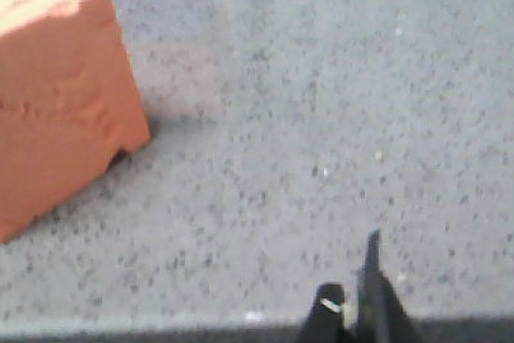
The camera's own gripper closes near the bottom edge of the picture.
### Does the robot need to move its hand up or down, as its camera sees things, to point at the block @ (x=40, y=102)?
The gripper should go up.

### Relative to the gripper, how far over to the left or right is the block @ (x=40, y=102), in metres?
0.095 metres left, approximately.

